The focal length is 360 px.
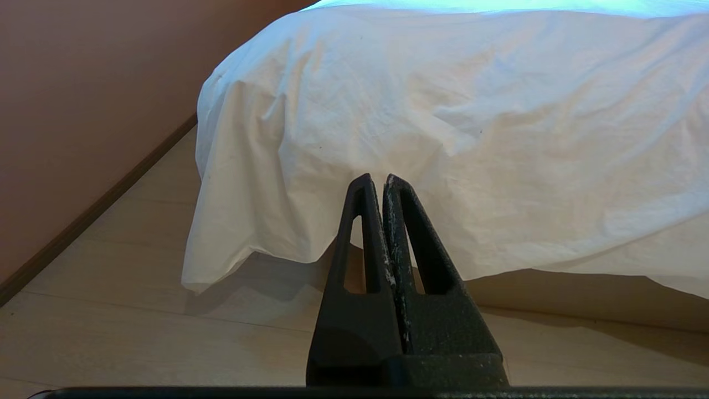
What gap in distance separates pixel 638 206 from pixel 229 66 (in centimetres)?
64.2

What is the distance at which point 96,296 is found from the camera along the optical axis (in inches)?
36.41

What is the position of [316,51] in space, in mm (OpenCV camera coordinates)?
(-58, -217, 524)

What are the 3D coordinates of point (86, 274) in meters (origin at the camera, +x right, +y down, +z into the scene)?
(-0.740, 0.204, 0.976)

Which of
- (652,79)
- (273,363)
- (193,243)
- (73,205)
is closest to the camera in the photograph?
(652,79)

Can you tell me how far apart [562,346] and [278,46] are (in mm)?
864

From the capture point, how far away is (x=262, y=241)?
26.37 inches

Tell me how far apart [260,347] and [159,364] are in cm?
22.6

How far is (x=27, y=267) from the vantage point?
94.5 cm

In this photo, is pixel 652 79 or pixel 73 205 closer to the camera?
pixel 652 79

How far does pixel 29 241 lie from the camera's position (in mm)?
948

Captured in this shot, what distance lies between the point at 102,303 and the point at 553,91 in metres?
1.09

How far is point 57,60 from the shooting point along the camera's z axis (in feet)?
3.21

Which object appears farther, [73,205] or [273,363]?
[73,205]

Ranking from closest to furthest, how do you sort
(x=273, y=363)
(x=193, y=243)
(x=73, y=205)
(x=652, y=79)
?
(x=652, y=79) < (x=193, y=243) < (x=273, y=363) < (x=73, y=205)

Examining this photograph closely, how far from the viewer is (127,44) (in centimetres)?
121.7

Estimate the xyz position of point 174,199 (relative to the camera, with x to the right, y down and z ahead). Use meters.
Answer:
(-0.622, -0.001, 1.224)

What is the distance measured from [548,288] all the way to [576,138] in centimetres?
44.5

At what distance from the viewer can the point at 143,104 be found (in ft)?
4.31

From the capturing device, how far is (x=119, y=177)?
4.057 ft

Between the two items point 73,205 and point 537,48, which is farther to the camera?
point 73,205

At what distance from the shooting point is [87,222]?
110.8 centimetres

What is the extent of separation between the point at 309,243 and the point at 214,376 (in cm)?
40.3
